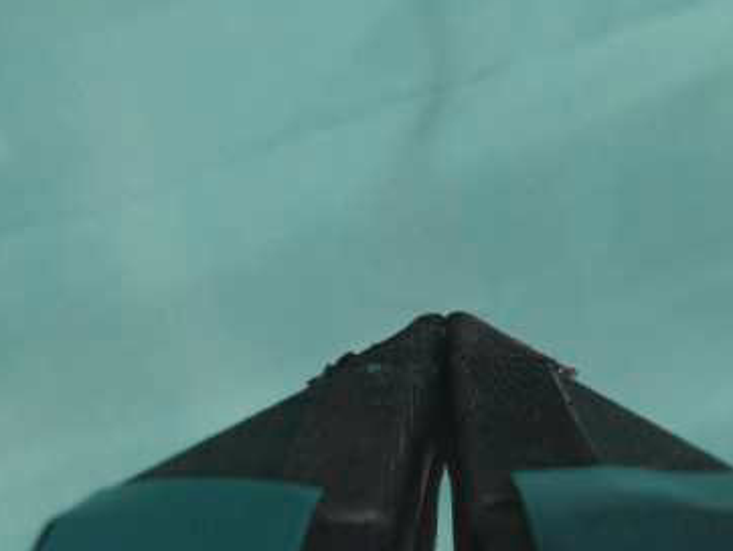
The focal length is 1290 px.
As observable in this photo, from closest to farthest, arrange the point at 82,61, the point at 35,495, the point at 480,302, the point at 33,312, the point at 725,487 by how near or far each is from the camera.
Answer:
the point at 725,487 < the point at 35,495 < the point at 82,61 < the point at 33,312 < the point at 480,302

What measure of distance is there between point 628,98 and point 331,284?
0.404 feet

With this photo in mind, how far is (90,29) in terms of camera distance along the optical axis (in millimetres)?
398

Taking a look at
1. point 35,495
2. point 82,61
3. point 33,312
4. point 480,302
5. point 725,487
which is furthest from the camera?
point 480,302

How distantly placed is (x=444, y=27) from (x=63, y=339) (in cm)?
16.7

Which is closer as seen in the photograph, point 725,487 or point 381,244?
point 725,487

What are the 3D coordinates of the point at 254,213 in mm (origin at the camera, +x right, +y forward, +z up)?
(-38, 438, 21)

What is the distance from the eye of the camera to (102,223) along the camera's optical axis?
42.9 centimetres

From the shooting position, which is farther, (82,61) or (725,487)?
(82,61)

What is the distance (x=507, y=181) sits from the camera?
1.488 feet

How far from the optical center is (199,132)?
1.382 ft

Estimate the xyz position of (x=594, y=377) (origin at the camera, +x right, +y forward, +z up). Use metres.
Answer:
(0.089, 0.501, -0.040)

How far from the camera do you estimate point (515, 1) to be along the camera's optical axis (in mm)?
423

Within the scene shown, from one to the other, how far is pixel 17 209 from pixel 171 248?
51 mm

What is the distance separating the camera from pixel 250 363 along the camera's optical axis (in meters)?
0.47

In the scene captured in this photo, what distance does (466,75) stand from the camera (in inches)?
17.00

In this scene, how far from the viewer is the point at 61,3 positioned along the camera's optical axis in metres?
0.39

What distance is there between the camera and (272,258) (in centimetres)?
44.8

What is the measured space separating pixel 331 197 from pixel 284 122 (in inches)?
1.27

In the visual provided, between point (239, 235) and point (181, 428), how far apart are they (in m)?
0.08

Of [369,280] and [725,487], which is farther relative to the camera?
[369,280]

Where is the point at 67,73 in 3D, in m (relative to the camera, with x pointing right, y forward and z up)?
(-0.092, 0.403, 0.062)

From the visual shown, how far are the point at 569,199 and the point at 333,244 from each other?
0.09 meters
